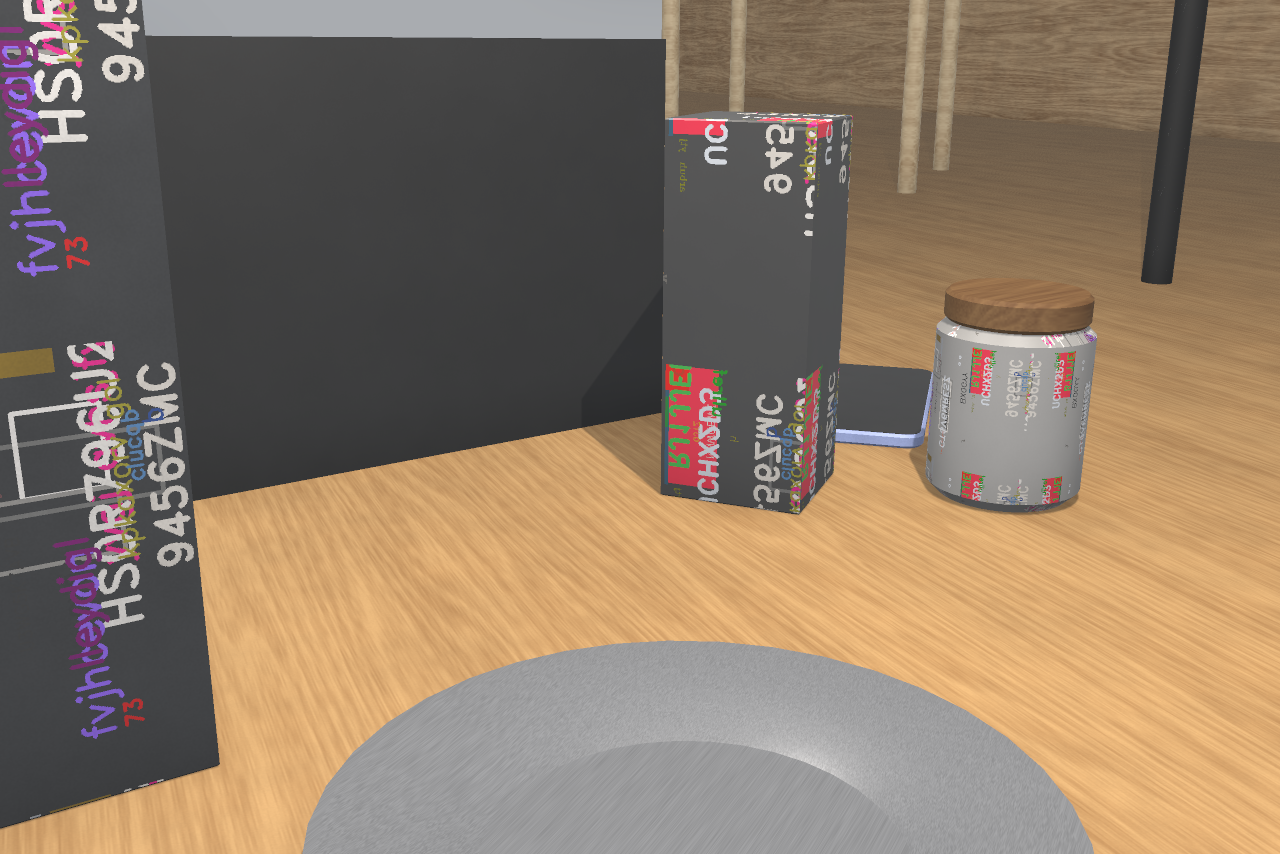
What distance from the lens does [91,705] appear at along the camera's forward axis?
37.4 cm

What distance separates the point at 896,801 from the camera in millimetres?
375

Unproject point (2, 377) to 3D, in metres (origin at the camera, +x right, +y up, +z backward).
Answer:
(-0.170, 0.013, -0.339)

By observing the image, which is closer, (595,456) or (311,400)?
(311,400)

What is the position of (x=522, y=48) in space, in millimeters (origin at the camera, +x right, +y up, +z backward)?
(-62, 199, -671)

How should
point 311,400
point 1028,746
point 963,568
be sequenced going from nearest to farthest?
1. point 1028,746
2. point 963,568
3. point 311,400

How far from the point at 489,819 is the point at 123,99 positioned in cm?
22.3

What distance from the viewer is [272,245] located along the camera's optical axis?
621mm

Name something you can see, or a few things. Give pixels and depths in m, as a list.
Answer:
- phone (882, 405): 0.773 m

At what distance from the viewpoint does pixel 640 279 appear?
0.75 m

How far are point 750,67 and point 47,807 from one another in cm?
493.5

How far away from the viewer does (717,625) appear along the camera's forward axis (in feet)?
1.64

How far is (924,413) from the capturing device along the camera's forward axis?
2.485 ft

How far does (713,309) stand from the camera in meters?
0.60

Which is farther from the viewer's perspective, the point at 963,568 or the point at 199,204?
the point at 199,204

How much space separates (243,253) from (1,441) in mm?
286

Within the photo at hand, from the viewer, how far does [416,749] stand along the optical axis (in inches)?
15.17

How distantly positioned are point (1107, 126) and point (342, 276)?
3.15m
